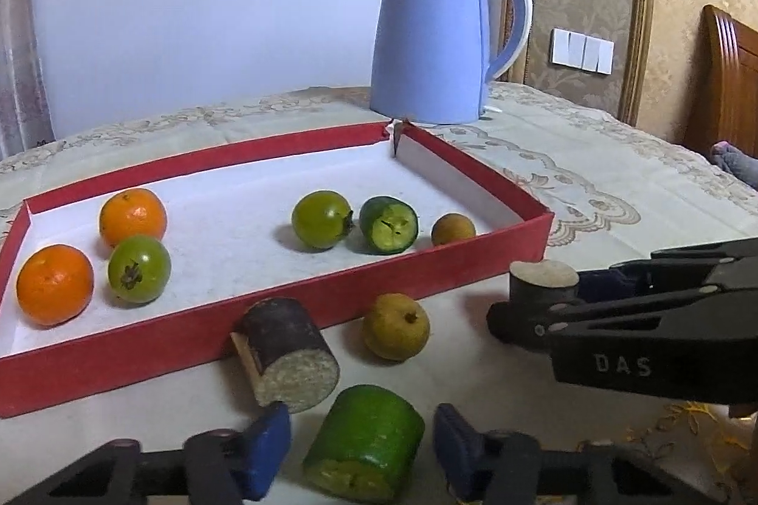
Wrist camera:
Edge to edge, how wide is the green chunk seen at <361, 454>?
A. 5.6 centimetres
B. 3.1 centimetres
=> B
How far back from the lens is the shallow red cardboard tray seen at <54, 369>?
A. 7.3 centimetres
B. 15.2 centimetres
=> B
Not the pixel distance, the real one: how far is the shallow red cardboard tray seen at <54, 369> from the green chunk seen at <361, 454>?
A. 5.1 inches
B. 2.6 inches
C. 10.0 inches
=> A
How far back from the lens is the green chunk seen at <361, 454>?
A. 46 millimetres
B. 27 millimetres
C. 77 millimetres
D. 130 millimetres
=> D
